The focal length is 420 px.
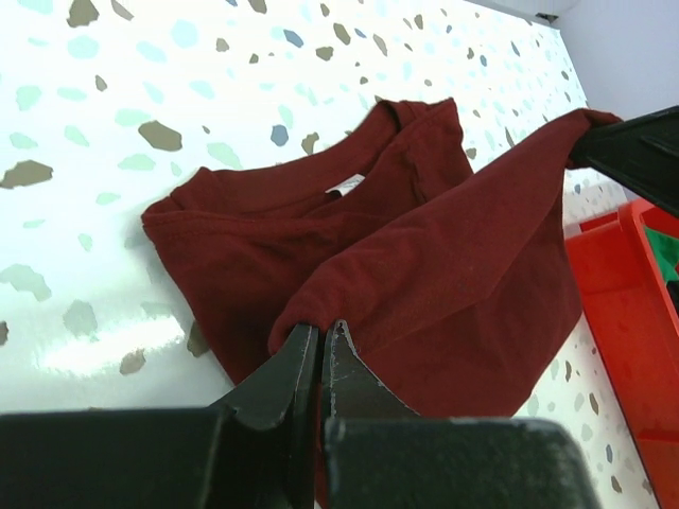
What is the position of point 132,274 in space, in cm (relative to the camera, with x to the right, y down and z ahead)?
(-9.7, 0.7, 18.6)

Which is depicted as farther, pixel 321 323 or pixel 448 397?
pixel 448 397

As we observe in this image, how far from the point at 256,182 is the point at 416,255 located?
105mm

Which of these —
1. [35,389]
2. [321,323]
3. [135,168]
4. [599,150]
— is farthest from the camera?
[599,150]

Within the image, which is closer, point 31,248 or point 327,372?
point 327,372

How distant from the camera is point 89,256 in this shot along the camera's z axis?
178 millimetres

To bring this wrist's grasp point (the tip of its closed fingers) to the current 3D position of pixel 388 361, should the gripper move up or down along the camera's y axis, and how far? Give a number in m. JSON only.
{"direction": "down", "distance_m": 0.036}

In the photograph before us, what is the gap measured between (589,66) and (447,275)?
621 mm

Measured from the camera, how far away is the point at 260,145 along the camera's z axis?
245 millimetres

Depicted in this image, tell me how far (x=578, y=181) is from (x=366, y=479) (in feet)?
1.82

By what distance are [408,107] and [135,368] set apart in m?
0.26

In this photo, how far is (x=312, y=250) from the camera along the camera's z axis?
235mm

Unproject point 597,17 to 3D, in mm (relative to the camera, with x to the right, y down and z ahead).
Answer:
(369, -353, 599)

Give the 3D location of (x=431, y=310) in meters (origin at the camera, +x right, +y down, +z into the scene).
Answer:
(0.036, 0.022, 0.177)

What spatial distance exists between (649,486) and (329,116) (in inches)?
18.35

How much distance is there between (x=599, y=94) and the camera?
2.020 feet

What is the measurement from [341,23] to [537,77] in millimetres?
312

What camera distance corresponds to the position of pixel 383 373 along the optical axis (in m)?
0.24

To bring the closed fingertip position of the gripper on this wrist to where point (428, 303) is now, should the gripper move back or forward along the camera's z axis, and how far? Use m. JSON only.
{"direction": "forward", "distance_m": 0.026}

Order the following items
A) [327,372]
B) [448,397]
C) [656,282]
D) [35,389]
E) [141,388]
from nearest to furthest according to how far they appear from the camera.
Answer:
[327,372], [35,389], [141,388], [448,397], [656,282]

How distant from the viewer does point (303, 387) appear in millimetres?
85

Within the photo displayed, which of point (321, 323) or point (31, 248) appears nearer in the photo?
point (321, 323)

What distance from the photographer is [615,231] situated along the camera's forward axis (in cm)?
37.1

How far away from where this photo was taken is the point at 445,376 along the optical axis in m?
0.26

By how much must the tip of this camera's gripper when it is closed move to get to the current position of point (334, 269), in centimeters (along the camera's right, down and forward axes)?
(0.4, -2.0, 0.2)

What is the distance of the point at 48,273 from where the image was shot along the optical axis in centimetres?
16.8

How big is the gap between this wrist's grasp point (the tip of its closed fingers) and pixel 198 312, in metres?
0.07
